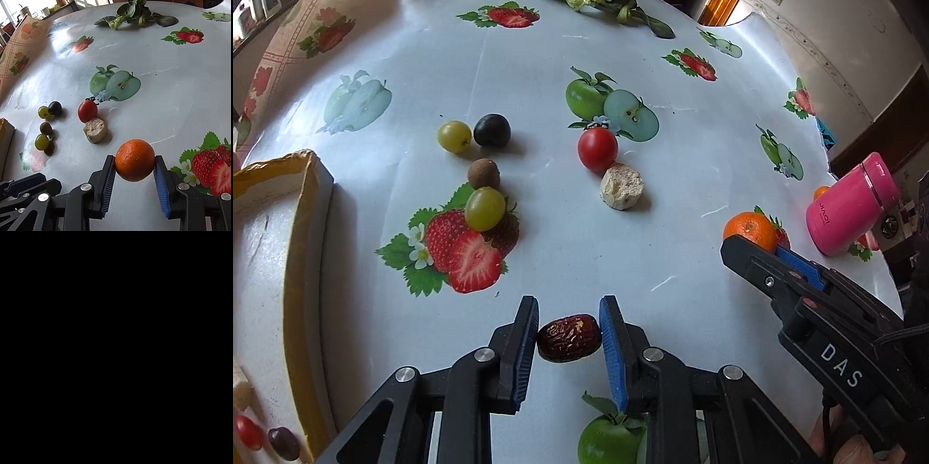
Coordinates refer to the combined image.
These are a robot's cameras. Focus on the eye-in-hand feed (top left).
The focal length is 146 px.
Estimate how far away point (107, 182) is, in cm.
8.8
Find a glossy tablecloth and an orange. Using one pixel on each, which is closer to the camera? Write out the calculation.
Glossy tablecloth: pixel (177, 58), depth ≈ 23.3 cm
Orange: pixel (135, 160), depth ≈ 10.5 cm
Compare the depths: 10.5 < 23.3
Closer: orange
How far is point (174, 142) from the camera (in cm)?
16.2
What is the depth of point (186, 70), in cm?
21.6
